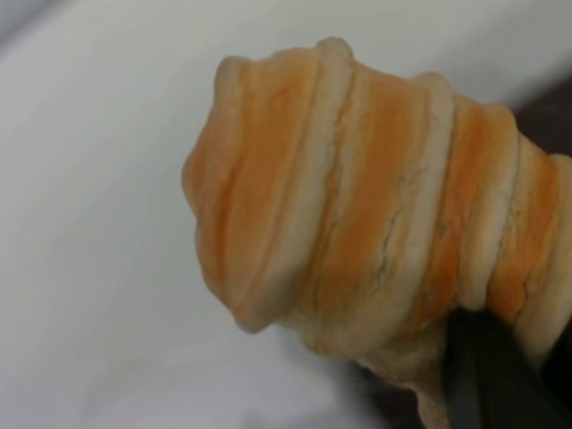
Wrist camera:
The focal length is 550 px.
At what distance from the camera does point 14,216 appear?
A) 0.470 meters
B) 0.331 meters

B)

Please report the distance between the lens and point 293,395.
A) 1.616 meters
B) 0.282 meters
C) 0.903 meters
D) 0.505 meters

B)

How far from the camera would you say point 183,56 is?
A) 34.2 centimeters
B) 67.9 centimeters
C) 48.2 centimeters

A)

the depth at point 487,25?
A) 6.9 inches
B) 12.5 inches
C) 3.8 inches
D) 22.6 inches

B)

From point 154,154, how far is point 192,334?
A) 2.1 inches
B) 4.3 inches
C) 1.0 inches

B)

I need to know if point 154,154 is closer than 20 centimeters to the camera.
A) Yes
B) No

B)

